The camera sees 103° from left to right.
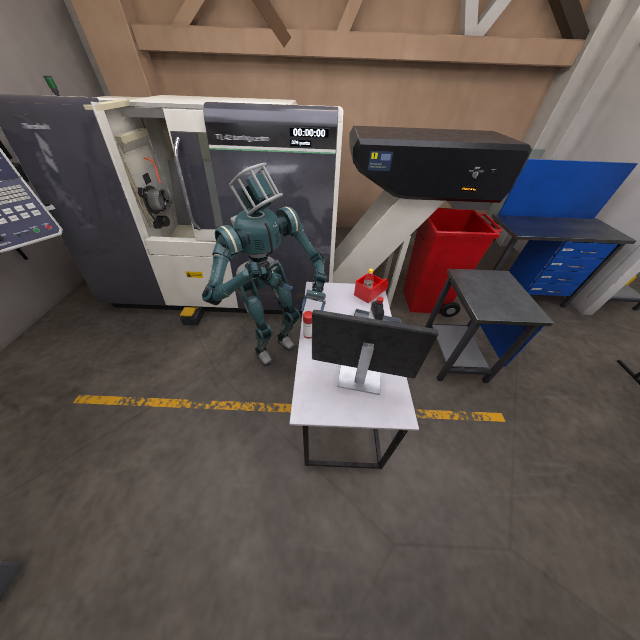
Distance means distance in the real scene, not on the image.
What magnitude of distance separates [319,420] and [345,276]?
1.73 meters

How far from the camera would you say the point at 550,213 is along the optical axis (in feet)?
8.63

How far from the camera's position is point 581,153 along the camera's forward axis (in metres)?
2.96

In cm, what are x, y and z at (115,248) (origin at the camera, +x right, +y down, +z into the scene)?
(-184.4, -64.5, 227.5)

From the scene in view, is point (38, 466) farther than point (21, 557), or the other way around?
point (38, 466)

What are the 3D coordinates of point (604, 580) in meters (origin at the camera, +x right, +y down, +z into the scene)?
(1.535, 1.405, 1.361)

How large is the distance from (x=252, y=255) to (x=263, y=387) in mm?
1116

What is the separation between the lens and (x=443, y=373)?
2.13 metres

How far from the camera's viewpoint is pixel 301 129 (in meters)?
1.74

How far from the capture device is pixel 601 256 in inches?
97.30

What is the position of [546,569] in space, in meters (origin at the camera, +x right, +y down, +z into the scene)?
(1.244, 1.370, 1.386)

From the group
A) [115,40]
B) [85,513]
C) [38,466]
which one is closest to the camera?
[85,513]

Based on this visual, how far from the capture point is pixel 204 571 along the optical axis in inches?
52.99

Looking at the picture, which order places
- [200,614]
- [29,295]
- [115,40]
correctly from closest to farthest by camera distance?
[200,614] → [29,295] → [115,40]

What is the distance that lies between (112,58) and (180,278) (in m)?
2.68

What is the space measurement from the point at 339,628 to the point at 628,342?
11.830ft

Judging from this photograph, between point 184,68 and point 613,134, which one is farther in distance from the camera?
point 184,68

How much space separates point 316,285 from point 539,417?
2095 mm

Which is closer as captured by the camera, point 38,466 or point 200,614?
point 200,614

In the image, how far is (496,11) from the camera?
2.52 metres

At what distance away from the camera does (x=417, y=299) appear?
2.69 metres

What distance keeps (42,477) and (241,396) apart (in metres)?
1.29

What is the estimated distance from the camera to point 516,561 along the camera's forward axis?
1.41 meters
